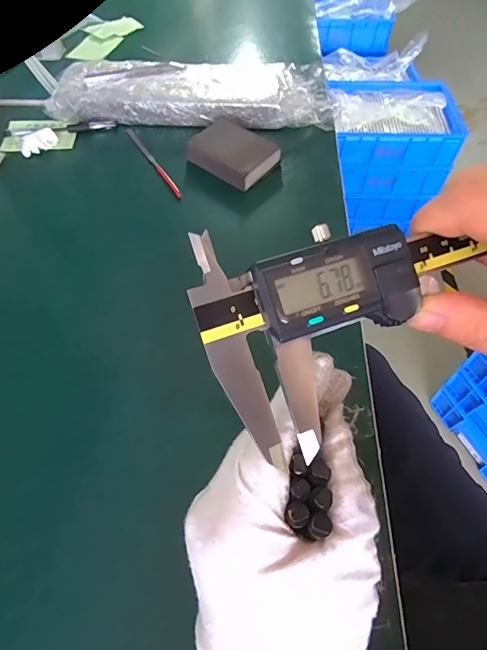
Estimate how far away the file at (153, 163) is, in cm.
52.3
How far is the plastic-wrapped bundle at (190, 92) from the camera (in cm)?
56.3
